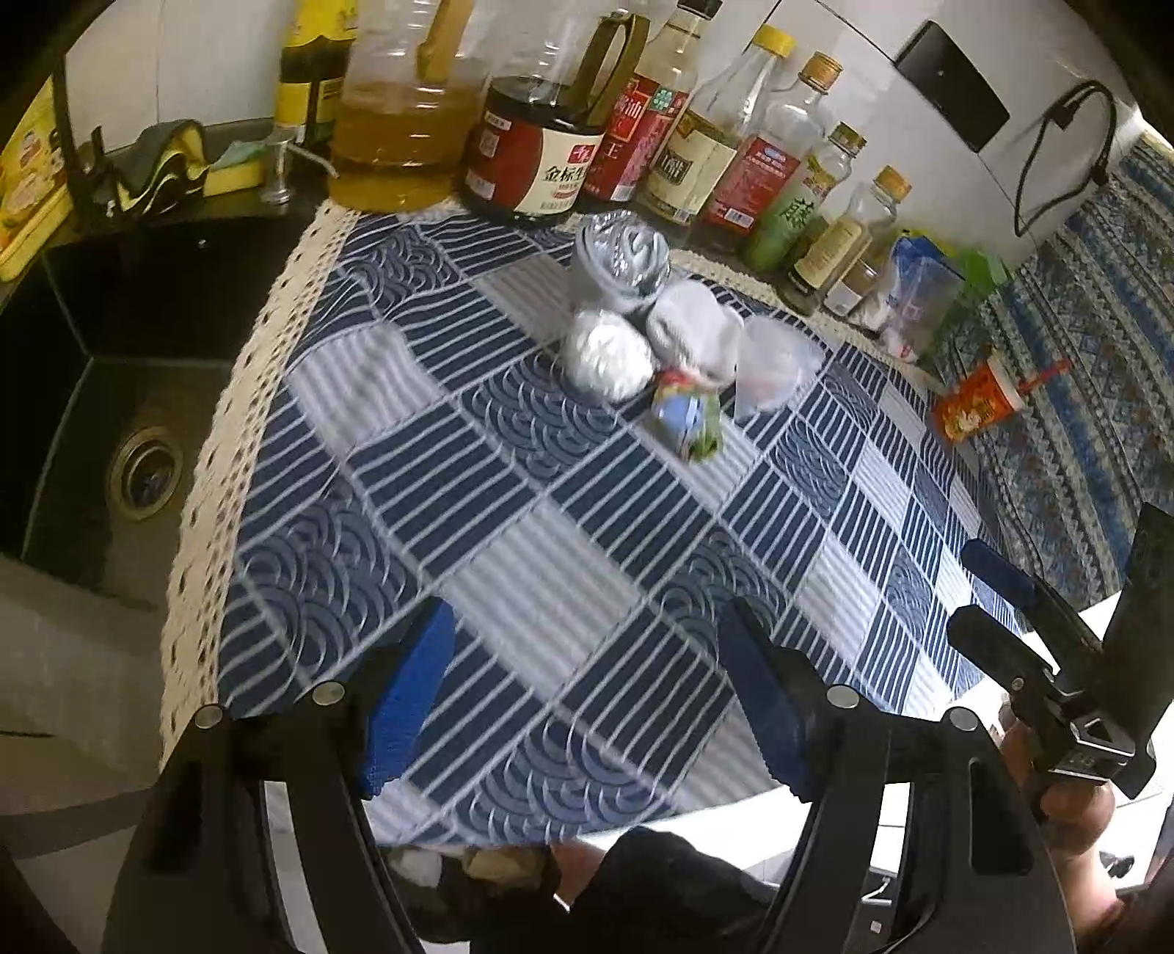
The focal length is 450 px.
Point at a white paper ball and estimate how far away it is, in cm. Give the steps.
Location: (607, 351)
Edges: (564, 337), (651, 380)
Size in pixels = √((651 − 564)² + (380 − 337)²) = 97 px
Actual size ≈ 5.6 cm
Depth = focal length × actual size ÷ size in pixels = 450 × 5.6 ÷ 97 = 26.0 cm
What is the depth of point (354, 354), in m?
0.222
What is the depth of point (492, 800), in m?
0.159
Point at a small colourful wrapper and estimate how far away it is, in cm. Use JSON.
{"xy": [687, 417], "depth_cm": 26.3}
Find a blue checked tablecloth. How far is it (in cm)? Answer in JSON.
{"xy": [558, 542], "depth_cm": 22.5}
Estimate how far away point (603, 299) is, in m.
0.238
